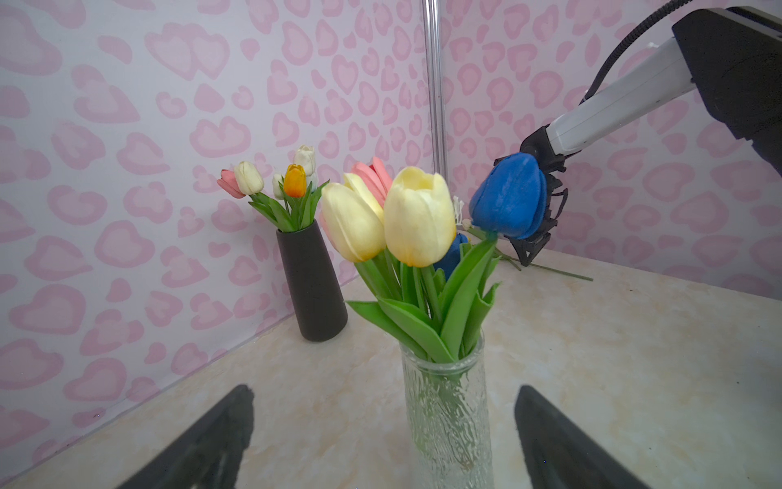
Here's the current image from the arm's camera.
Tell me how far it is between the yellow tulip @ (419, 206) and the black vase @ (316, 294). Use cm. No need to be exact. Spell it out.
forty-one centimetres

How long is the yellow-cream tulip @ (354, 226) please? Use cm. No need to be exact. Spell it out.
four centimetres

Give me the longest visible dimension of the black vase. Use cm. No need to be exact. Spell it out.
twenty-one centimetres

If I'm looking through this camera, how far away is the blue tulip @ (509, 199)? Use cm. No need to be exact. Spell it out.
fourteen centimetres

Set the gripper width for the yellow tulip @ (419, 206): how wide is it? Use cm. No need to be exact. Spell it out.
three centimetres

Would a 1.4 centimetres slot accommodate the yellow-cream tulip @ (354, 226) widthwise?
no

